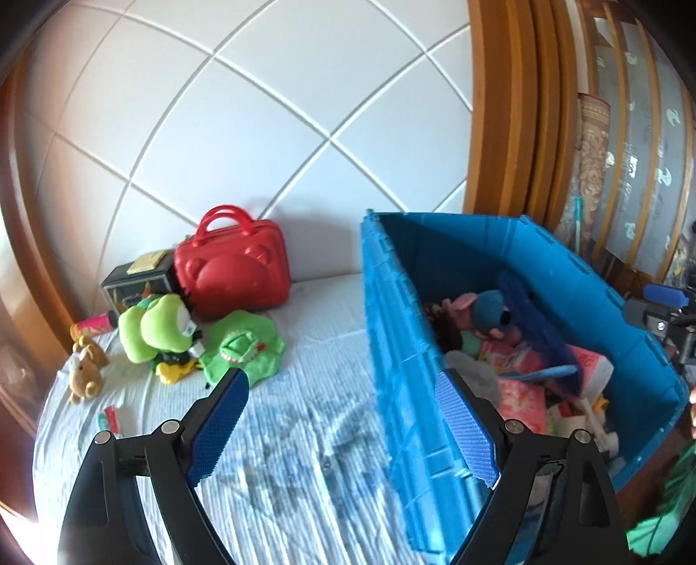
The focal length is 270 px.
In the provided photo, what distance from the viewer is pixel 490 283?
0.620 metres

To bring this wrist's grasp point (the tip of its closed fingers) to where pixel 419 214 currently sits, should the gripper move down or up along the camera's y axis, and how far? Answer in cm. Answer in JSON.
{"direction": "up", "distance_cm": 20.7}

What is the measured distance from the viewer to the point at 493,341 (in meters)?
0.480

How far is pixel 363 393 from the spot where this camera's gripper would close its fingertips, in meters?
0.432

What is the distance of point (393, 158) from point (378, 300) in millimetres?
547

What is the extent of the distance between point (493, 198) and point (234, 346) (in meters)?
0.876

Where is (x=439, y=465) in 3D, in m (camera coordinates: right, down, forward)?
(0.068, 0.119, 0.154)

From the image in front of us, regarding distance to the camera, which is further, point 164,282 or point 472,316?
point 164,282

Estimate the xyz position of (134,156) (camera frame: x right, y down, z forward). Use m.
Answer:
(-0.588, -0.397, 0.504)

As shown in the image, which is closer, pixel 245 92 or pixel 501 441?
pixel 501 441

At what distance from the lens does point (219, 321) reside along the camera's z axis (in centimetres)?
63.8

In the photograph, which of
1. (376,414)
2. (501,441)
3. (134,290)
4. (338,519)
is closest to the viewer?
(501,441)

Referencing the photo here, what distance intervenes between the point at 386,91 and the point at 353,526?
98.4cm

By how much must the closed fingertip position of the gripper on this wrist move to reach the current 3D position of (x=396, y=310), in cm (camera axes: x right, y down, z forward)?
(5.9, -2.0, 16.0)

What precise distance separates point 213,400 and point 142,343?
582 mm

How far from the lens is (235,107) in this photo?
1.721 feet

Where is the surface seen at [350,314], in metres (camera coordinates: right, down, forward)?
(0.020, 0.047, 0.732)

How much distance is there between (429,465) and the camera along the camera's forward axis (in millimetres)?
159

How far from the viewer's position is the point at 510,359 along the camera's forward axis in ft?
1.446

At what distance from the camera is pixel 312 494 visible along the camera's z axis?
35.8cm

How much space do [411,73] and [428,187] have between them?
38.0 centimetres

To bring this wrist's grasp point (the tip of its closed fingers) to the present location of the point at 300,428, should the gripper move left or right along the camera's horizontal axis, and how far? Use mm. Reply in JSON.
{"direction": "left", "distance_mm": 80}

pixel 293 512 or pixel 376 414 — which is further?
pixel 376 414

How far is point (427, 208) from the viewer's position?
2.735 feet

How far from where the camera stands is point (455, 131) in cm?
68.5

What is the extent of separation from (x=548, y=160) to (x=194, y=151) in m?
1.113

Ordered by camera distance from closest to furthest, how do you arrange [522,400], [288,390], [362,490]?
1. [522,400]
2. [362,490]
3. [288,390]
